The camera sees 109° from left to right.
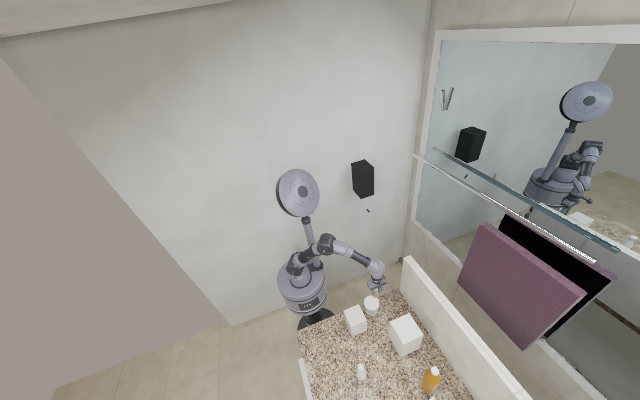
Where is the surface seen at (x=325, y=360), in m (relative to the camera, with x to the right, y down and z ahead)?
(0.034, 0.989, 1.417)

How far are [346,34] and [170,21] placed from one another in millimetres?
909

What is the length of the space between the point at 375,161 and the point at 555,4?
3.991 feet

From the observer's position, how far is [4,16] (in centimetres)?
62.8

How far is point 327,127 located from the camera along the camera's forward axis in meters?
1.630

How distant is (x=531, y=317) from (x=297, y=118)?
176.0 cm

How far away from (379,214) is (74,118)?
2253 millimetres

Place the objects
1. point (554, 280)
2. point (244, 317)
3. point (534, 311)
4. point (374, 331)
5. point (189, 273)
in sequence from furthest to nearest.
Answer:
point (244, 317) > point (189, 273) > point (374, 331) > point (534, 311) > point (554, 280)

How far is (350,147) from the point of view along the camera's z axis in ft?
5.848

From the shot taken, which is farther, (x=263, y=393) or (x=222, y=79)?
(x=263, y=393)

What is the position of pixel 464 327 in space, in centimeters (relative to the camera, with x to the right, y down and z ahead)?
(69.4, 61.2, 110.4)

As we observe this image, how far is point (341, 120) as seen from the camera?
1635 millimetres

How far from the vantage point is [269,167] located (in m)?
1.656

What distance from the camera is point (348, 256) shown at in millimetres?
1262

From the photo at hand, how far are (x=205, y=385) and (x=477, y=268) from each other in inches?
101.65

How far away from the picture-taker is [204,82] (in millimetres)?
1255

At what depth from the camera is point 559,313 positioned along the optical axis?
1.082m

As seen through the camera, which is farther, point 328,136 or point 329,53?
point 328,136

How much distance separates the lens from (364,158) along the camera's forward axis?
74.14 inches

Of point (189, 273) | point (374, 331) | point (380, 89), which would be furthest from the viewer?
point (189, 273)

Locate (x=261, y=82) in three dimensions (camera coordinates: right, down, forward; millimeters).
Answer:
(-342, -687, 1343)

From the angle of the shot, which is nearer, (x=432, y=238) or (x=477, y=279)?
(x=477, y=279)

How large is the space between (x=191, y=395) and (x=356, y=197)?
2393mm
